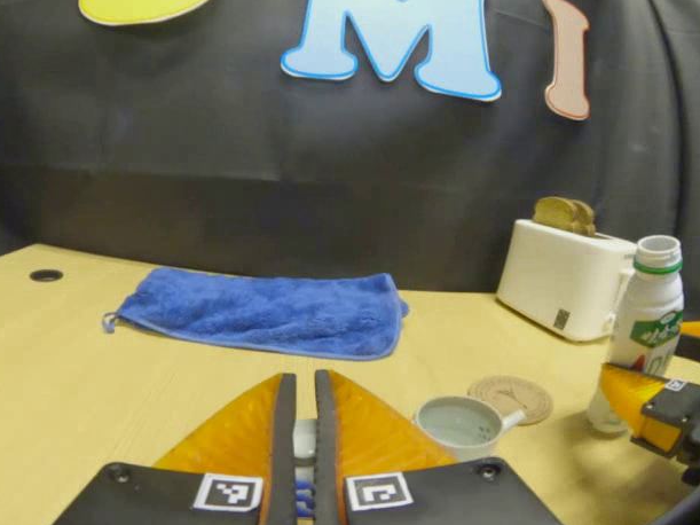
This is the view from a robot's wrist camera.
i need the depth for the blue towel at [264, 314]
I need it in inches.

17.3

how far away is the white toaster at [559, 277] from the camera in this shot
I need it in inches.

20.1

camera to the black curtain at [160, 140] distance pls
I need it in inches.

20.7

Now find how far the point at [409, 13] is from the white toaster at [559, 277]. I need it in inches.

22.9

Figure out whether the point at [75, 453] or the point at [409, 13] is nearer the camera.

point at [75, 453]

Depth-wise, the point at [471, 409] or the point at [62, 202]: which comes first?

point at [471, 409]

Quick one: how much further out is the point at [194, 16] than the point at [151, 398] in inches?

7.3

